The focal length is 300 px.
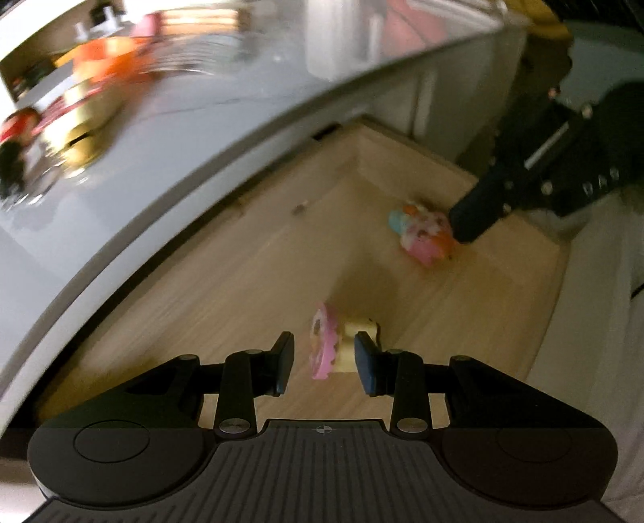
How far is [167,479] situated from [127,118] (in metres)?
0.158

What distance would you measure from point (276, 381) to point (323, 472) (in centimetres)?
5.1

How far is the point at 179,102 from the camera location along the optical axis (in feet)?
0.391

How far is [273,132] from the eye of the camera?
109 mm

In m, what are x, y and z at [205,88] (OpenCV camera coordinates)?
(-0.064, -0.089, 0.124)

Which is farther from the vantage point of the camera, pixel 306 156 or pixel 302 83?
pixel 306 156

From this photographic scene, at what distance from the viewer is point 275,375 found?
0.310 ft

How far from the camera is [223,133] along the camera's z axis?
0.108m

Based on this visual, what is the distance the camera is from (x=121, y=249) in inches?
3.25

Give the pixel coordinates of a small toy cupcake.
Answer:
[333, 345]

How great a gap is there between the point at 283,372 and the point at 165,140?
4.24 inches

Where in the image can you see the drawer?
[250,281]

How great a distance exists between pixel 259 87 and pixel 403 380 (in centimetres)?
13.8

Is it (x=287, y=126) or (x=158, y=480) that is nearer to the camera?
(x=158, y=480)

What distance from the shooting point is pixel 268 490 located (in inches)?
1.58

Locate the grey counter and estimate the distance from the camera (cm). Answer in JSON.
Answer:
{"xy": [181, 133], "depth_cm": 10.8}

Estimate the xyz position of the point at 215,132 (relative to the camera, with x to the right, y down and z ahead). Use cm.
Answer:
(-4.7, -5.3, 10.8)

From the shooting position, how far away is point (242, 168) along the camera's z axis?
0.106 metres

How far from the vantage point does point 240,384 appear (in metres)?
0.075

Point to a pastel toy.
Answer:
[423,235]

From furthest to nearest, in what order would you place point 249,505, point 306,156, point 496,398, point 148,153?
point 306,156 > point 148,153 > point 496,398 > point 249,505
